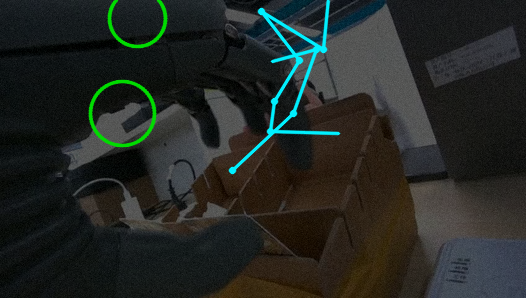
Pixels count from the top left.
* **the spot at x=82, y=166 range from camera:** 93.2 centimetres
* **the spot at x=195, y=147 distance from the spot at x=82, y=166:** 47.5 centimetres
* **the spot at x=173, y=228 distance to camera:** 24.7 centimetres
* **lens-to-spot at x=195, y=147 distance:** 78.3 centimetres
